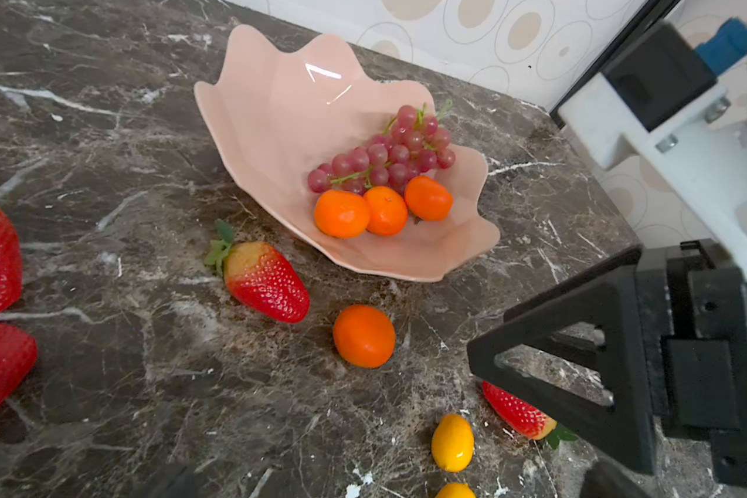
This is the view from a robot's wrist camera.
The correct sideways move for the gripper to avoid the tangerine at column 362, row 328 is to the right.
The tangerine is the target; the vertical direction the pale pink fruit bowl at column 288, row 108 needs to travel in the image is down.
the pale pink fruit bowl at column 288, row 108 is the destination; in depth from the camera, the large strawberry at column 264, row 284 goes farther
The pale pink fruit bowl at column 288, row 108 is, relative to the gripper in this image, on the left.
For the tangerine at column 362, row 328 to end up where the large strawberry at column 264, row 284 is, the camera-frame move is 60 mm left, 27 mm up and 12 mm back.
